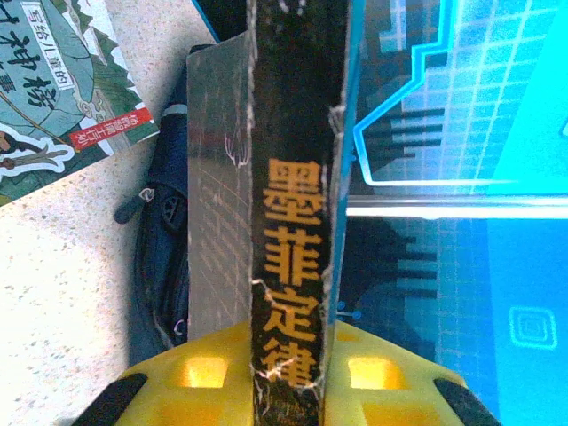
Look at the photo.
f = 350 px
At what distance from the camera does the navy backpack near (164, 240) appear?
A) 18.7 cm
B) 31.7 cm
B) 31.7 cm
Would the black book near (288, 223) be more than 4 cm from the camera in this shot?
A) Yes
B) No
A) Yes
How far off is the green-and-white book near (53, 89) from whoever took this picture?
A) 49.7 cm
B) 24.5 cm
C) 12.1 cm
B) 24.5 cm
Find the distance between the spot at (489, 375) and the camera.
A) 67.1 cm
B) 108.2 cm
A) 67.1 cm
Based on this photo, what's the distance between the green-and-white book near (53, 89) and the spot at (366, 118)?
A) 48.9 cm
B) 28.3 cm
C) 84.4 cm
A) 48.9 cm
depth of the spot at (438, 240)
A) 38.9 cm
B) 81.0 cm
B) 81.0 cm
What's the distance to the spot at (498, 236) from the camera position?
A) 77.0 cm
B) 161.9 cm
A) 77.0 cm
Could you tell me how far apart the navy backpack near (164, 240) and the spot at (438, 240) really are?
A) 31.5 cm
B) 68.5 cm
B) 68.5 cm
